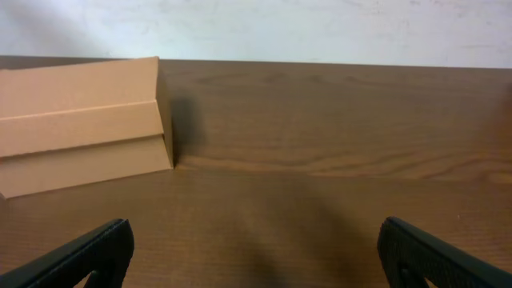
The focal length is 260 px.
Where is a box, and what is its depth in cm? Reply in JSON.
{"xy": [86, 133], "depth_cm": 26.7}
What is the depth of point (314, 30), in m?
0.554
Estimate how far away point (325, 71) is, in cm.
56.1
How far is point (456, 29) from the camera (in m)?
0.533
